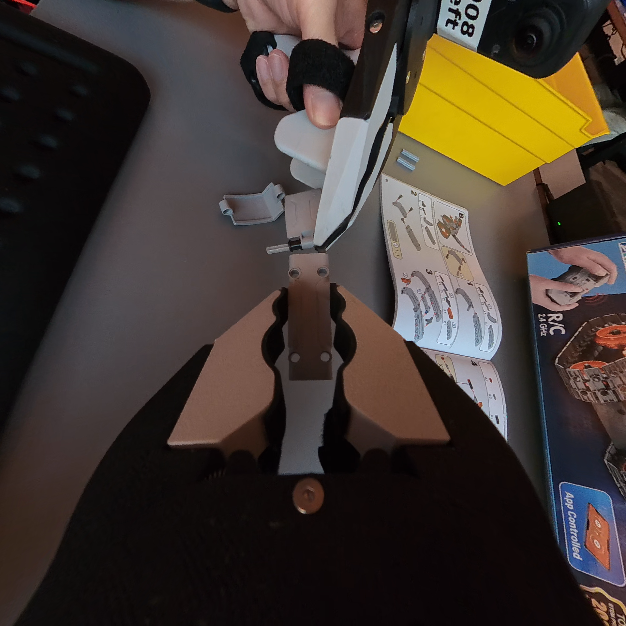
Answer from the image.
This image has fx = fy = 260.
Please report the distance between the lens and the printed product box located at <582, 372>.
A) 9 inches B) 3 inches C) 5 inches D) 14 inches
A
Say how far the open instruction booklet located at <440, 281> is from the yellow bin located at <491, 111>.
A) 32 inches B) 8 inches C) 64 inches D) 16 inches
B
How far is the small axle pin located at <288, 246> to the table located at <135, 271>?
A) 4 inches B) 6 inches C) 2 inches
A
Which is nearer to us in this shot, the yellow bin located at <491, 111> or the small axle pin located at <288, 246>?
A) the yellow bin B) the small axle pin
B
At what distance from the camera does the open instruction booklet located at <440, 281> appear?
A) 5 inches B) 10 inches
B
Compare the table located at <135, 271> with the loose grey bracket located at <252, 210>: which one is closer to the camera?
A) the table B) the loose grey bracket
A
